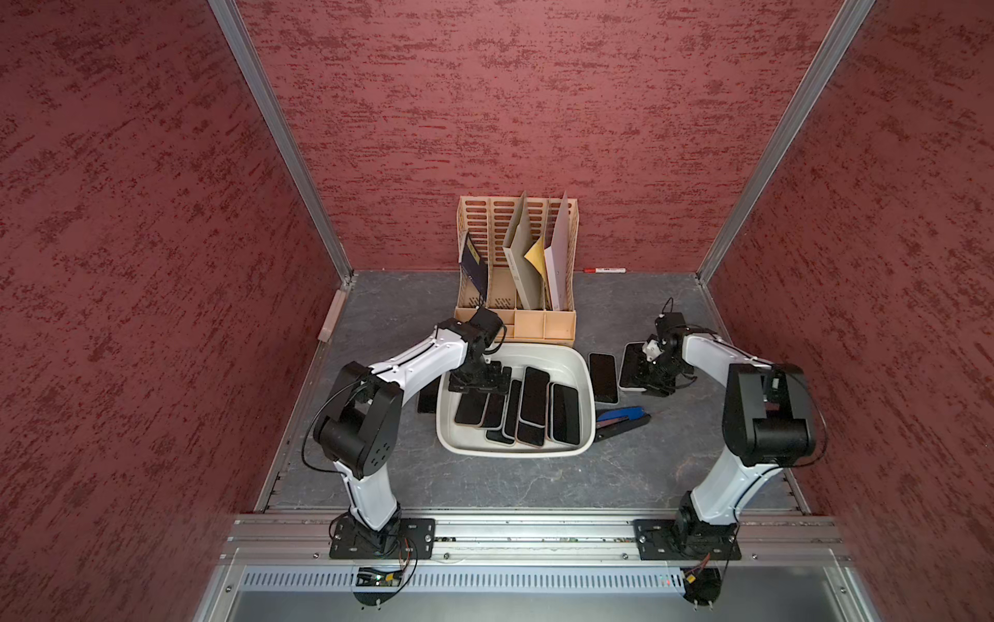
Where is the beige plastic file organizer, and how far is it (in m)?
(519, 322), 1.043 m
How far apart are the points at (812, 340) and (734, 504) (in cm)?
46.5
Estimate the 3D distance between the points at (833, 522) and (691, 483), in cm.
28.5
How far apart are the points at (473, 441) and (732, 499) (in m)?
0.521
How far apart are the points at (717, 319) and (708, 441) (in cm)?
45.6
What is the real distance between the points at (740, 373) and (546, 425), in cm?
46.5
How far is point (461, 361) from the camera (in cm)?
65.0
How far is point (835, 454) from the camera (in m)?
0.771
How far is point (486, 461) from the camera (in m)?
0.855
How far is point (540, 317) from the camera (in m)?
1.026
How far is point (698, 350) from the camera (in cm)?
67.2
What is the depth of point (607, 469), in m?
0.851
